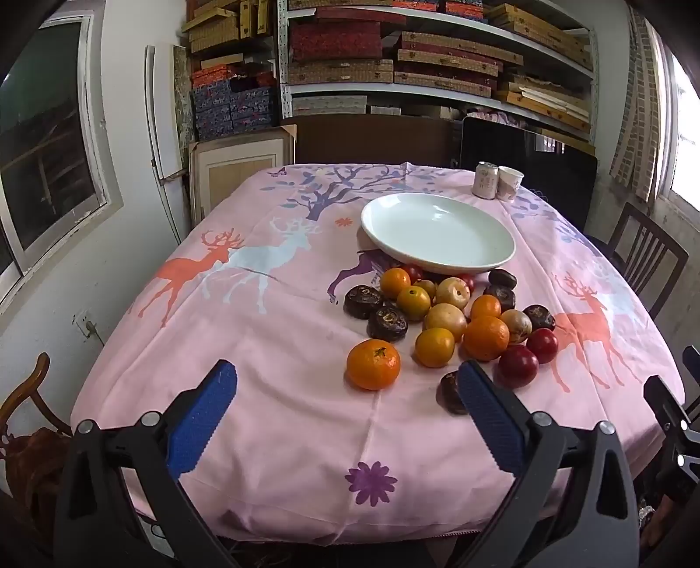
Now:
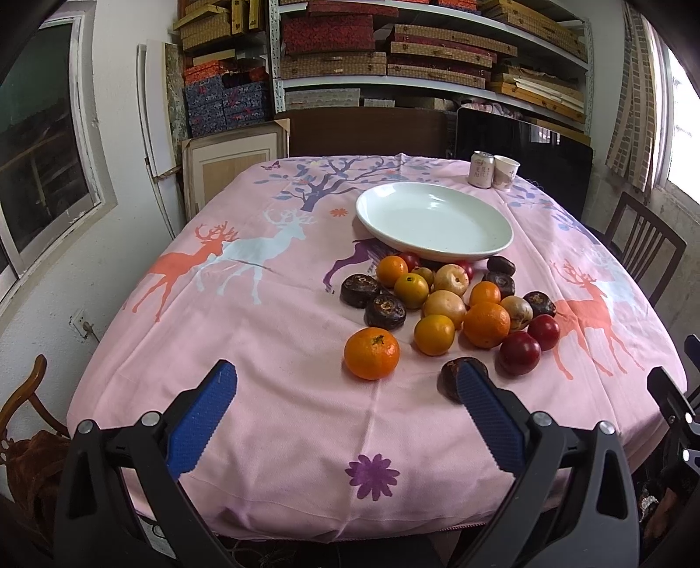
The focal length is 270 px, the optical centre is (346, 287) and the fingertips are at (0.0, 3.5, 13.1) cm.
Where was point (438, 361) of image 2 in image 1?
[438, 373]
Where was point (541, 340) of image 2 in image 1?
[540, 353]
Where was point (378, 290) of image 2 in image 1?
[381, 302]
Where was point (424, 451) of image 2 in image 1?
[421, 460]
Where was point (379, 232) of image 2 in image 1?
[382, 243]
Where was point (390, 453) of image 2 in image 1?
[388, 461]
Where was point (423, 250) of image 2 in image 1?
[426, 263]
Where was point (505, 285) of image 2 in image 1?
[506, 299]
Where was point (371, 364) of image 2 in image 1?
[373, 375]
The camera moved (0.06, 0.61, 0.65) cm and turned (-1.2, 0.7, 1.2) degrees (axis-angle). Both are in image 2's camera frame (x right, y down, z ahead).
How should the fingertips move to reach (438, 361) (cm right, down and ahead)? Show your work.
Same point in image 1: (438, 373)
Lens distortion: small
Corrected for the turn = (438, 373) rotated by (1.2, -0.7, -1.2) degrees = (435, 365)
Parallax in y = 365 - 361 = 4 px, too small to triangulate
Depth ≈ 22.9 cm
Right of the camera ≈ 8.4 cm
Down from the camera ≈ 6.7 cm
From the fingertips = (right, down, depth) - fingertips = (8.4, 6.7, 22.9) - (0.0, 3.5, 13.1) = (8.4, 3.2, 9.8) cm
Would closing now pinch that exact spot? no
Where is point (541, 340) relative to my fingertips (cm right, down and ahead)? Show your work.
Same point in image 1: (540, 353)
Lens distortion: too large to triangulate
Depth ≈ 21.4 cm
Right of the camera ≈ 19.6 cm
Down from the camera ≈ 5.2 cm
From the fingertips = (right, down, depth) - fingertips = (19.6, 5.2, 21.4) - (0.0, 3.5, 13.1) = (19.6, 1.7, 8.3) cm
Would closing now pinch that exact spot? no
